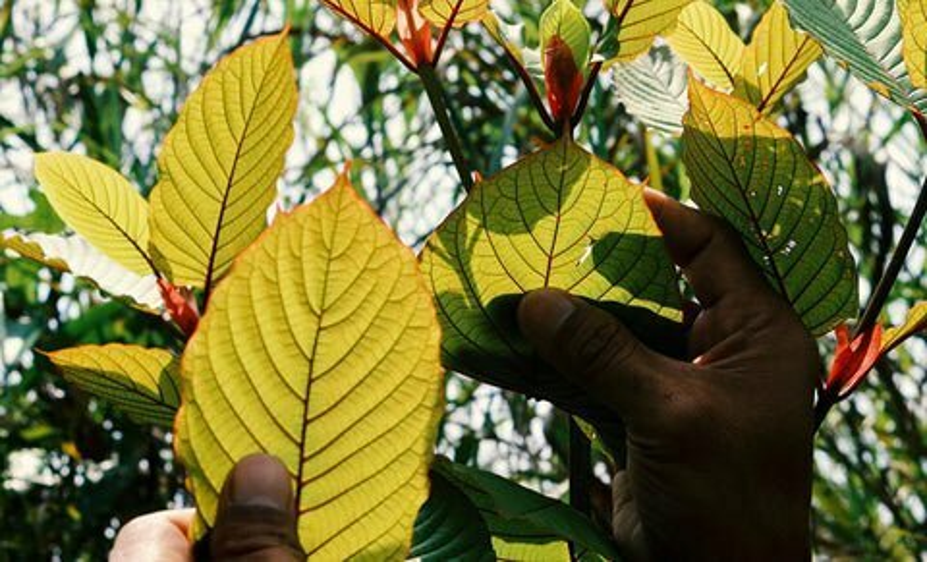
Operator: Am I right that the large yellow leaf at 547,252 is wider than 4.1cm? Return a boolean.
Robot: true
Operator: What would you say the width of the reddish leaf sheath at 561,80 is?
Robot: about 1.5cm
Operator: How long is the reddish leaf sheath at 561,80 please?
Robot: about 3.3cm
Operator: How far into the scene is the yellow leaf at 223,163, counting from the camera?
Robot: about 71.5cm
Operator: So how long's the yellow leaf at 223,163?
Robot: about 9.7cm
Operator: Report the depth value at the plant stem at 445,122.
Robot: about 77.5cm
